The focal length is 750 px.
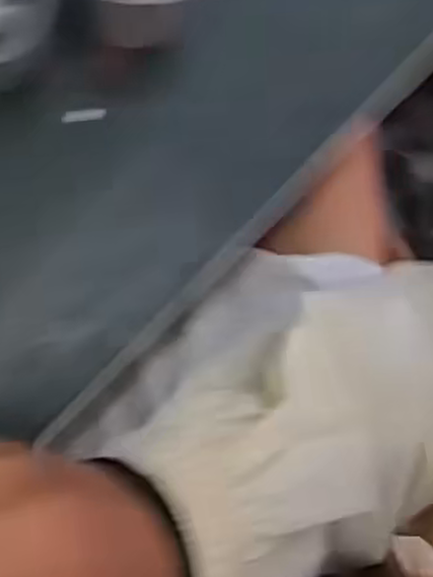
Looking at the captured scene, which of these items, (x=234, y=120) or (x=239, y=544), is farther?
(x=234, y=120)

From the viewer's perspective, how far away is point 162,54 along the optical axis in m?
0.330

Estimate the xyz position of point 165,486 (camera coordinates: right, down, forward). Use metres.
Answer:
(-0.016, 0.059, 0.222)

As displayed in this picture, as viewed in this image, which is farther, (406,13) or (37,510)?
(406,13)

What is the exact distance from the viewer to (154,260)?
34.3 centimetres

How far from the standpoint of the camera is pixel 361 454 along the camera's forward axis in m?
0.256

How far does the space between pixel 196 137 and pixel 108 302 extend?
0.085 m

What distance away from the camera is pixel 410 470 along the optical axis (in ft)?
0.904

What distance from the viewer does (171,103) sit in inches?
13.26

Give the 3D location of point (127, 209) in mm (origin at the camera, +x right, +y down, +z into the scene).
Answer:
(-41, -36, 342)

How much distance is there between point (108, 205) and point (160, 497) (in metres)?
0.160

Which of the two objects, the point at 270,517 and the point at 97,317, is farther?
the point at 97,317

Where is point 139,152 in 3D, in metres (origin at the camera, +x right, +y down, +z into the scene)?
(-0.035, -0.061, 0.338)

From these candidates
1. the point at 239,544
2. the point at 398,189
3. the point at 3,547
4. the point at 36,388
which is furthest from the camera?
the point at 398,189

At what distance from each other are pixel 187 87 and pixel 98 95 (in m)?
0.040

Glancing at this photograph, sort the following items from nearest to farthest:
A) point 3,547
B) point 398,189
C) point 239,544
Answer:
point 3,547, point 239,544, point 398,189

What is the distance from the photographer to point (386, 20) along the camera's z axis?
0.355m

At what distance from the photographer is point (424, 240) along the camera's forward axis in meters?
0.967

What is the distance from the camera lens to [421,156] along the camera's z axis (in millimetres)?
937

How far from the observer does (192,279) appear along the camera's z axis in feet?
1.095
